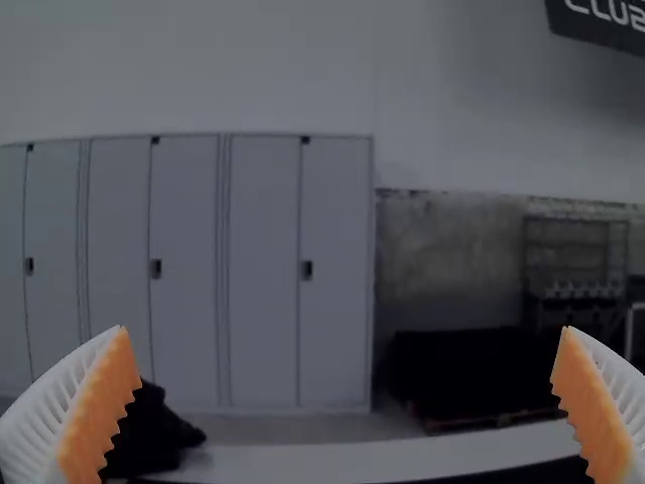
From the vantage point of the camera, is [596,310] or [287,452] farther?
[596,310]

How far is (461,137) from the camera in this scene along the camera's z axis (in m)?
2.936

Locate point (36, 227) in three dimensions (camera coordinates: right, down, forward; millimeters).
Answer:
(-1238, -97, 1850)

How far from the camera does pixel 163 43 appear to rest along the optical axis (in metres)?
2.232

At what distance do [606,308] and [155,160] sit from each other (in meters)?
3.709

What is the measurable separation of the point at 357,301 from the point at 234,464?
1.039 m

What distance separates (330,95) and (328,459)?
179.0cm

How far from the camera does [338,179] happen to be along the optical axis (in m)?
1.966

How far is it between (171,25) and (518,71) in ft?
6.403

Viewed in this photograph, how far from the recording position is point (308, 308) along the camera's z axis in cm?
197.5

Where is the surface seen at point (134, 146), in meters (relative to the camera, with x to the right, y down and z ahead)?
(-0.792, -0.384, 1.857)

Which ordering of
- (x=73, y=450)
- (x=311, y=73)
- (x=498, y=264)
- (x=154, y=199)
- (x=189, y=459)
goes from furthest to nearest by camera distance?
(x=498, y=264)
(x=311, y=73)
(x=154, y=199)
(x=189, y=459)
(x=73, y=450)

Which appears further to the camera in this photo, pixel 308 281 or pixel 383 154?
pixel 383 154

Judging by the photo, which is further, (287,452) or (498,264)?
(498,264)

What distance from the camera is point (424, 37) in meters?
2.804

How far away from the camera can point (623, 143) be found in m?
3.232

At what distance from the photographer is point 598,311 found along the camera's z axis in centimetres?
413.0

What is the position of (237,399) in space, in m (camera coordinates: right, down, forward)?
(-0.422, 0.545, 1.953)

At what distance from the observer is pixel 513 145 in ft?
9.953

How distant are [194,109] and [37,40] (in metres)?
0.930

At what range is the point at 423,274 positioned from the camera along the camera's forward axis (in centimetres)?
392.0

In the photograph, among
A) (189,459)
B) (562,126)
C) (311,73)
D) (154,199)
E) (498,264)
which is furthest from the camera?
(498,264)

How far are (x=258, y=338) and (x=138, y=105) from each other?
46.10 inches
